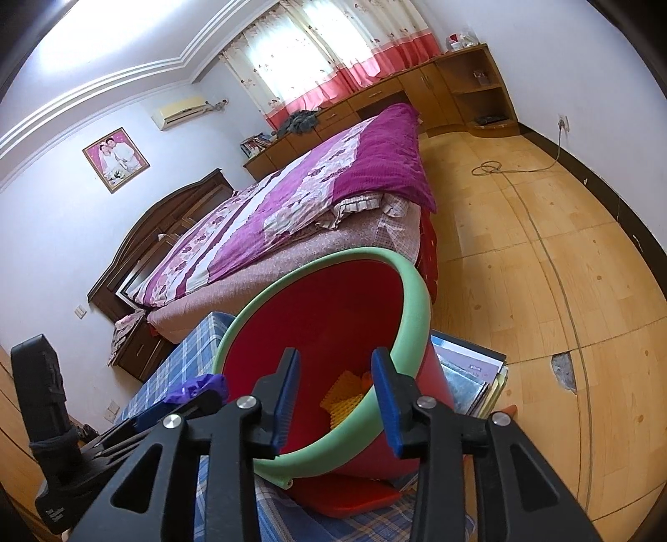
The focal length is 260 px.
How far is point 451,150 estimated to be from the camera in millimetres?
1761

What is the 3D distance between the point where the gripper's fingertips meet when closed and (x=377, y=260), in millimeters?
150

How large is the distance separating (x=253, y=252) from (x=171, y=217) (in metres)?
1.948

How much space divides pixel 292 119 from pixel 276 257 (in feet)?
9.074

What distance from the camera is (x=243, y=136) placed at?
3138mm

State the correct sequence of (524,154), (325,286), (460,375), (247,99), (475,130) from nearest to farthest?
(325,286) < (460,375) < (524,154) < (475,130) < (247,99)

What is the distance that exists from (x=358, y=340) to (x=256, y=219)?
96.5 cm

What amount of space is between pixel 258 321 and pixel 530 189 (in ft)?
4.656

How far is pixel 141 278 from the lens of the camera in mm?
1740

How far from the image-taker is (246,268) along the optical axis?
0.866 meters

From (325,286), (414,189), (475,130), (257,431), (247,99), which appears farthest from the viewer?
(247,99)

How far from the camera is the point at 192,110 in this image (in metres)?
2.303

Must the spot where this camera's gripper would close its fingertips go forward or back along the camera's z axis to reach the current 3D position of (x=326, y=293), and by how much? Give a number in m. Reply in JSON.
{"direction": "forward", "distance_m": 0.205}

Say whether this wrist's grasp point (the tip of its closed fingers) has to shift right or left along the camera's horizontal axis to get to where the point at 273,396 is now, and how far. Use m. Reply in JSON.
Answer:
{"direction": "left", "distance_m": 0.024}

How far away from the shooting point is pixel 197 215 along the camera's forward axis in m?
2.342

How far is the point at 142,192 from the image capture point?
188.6 centimetres

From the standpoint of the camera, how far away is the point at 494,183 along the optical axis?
1.172 meters

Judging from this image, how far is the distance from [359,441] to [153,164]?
10.051ft

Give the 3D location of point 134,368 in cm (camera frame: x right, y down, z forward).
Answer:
(-143.6, 56.4, 135.1)

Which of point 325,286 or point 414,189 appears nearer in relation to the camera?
point 325,286

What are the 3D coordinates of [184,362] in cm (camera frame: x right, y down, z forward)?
(-28.6, 13.9, 41.3)

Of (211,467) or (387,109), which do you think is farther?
(387,109)

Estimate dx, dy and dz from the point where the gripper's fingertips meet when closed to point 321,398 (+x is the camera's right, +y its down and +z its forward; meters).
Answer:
(-0.022, 0.141, 0.263)

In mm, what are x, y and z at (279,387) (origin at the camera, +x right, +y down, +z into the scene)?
(-21, 38, 93)

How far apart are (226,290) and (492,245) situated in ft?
3.554

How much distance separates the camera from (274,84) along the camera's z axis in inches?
96.58

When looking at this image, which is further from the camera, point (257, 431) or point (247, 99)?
point (247, 99)
